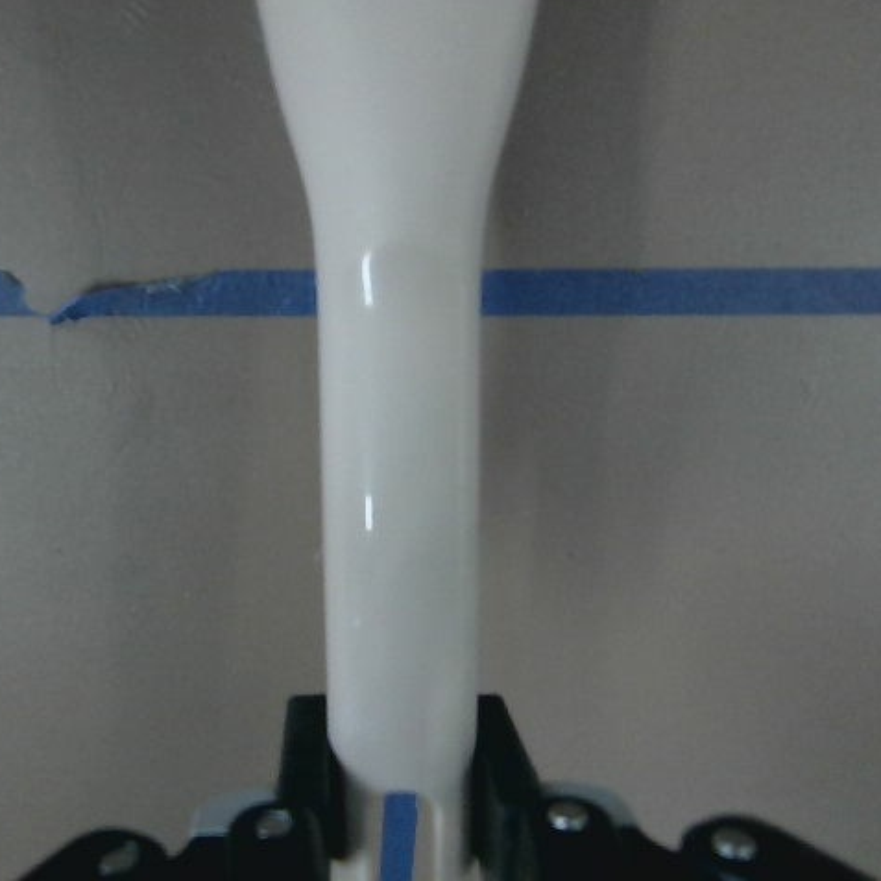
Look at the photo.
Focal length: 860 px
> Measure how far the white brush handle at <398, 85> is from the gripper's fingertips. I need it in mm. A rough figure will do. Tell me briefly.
About 115 mm straight-line.
